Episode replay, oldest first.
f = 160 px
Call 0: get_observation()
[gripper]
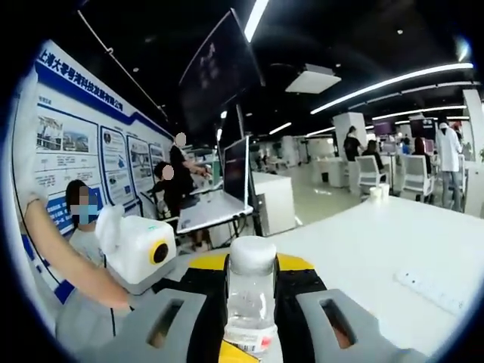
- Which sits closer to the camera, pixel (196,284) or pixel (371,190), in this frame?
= pixel (196,284)
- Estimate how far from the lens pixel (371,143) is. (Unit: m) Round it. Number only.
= 2.2
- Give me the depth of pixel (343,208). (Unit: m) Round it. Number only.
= 2.6
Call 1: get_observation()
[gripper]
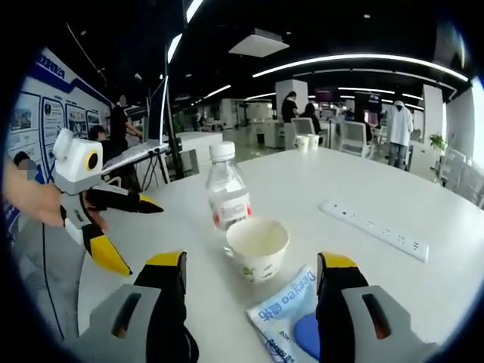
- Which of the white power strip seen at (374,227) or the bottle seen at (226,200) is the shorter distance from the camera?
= bottle
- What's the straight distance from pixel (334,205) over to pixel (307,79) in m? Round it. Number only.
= 6.1
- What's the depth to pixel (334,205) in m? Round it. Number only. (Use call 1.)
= 0.4
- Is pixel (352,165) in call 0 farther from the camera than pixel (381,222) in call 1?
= yes
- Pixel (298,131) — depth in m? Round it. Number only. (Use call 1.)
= 2.7
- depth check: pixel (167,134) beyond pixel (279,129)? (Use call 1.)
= no
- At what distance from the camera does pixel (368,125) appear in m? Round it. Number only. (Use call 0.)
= 4.1
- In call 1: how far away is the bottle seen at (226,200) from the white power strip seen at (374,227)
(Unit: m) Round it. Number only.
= 0.3
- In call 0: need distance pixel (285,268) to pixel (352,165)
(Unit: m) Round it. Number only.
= 3.4
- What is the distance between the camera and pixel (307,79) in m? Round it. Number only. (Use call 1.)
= 4.7
